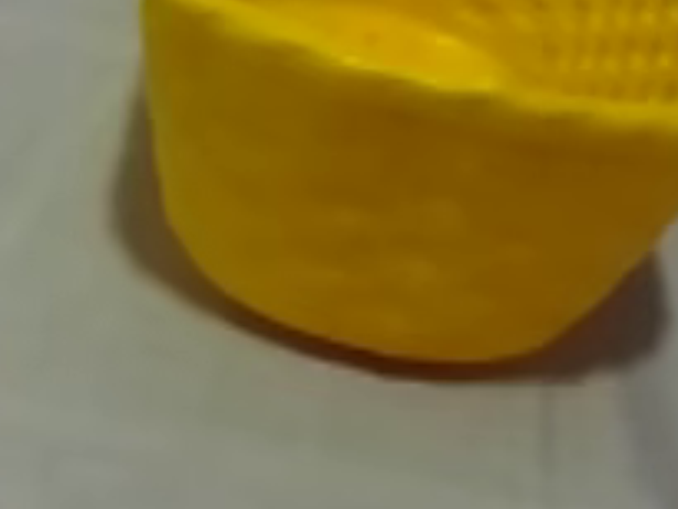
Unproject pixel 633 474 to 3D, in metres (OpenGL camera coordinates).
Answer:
(0.087, -0.064, -0.369)

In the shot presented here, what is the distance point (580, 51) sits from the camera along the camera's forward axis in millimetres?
473

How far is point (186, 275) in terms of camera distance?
0.384 m

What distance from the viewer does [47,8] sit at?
474mm

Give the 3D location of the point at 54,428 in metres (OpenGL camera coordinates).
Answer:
(-0.075, -0.045, -0.330)

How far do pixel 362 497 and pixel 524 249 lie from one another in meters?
0.079

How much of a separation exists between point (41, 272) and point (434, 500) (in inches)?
5.18

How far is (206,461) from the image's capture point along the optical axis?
1.099 ft

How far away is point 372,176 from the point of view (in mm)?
320

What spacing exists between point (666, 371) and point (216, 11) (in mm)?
196

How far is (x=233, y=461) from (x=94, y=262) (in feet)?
0.265

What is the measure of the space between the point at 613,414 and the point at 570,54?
15.5 cm

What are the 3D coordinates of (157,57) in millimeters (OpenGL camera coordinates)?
(-47, 52, -332)

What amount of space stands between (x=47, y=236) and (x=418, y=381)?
11.9 cm

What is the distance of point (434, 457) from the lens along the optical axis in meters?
0.354

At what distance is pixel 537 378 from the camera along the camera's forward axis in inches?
15.33

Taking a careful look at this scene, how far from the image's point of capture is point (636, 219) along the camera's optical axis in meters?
0.342

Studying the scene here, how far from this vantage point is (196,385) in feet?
1.161
